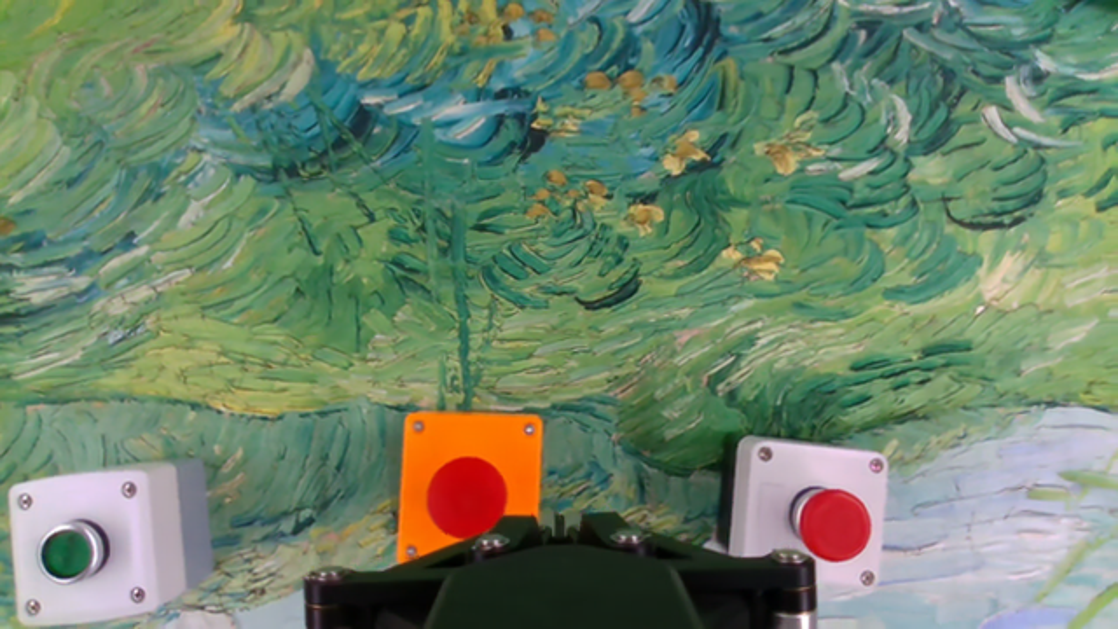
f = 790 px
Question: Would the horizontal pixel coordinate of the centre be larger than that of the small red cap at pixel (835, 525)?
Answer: no

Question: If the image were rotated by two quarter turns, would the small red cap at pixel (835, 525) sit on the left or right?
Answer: left

